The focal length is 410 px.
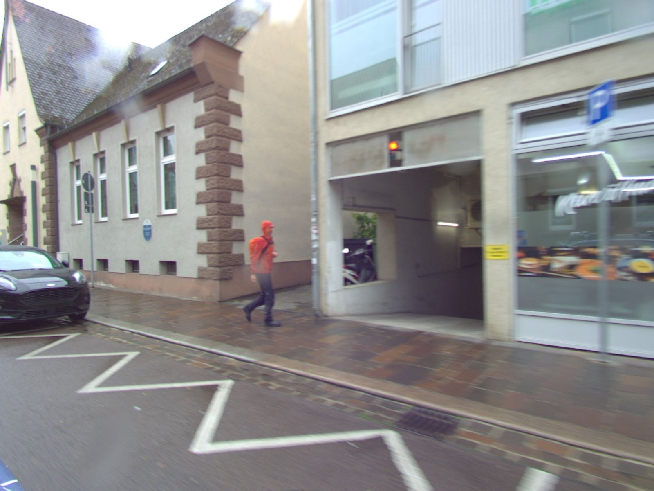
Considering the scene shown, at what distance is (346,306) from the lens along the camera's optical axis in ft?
26.4

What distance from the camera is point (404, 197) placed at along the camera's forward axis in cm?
1003

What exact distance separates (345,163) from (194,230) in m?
4.75

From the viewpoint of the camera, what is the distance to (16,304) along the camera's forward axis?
6.66 meters

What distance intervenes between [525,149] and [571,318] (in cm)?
220

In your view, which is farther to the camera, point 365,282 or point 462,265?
point 462,265

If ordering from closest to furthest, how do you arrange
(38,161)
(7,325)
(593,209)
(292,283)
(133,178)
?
(593,209) → (7,325) → (292,283) → (133,178) → (38,161)

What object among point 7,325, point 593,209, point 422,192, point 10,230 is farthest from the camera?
point 10,230

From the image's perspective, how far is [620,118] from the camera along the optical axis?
15.1 feet

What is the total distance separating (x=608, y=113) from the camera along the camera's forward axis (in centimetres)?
472

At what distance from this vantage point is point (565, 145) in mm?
5295

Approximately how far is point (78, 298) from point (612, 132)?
27.8ft

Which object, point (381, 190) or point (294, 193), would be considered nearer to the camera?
point (381, 190)

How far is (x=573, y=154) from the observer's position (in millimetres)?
5110

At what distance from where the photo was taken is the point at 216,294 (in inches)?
382

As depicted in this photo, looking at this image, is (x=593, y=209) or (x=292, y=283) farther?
(x=292, y=283)

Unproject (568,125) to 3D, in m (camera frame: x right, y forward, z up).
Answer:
(3.21, 5.66, 1.56)

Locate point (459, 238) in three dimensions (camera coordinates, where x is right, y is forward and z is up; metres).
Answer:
(4.08, 12.96, 0.21)

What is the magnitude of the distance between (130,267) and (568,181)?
1171 centimetres

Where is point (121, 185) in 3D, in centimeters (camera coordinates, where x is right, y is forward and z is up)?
(-644, 1237, 184)

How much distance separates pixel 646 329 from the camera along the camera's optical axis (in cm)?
490

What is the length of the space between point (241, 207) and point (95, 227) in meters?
6.69

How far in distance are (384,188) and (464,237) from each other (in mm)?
4829
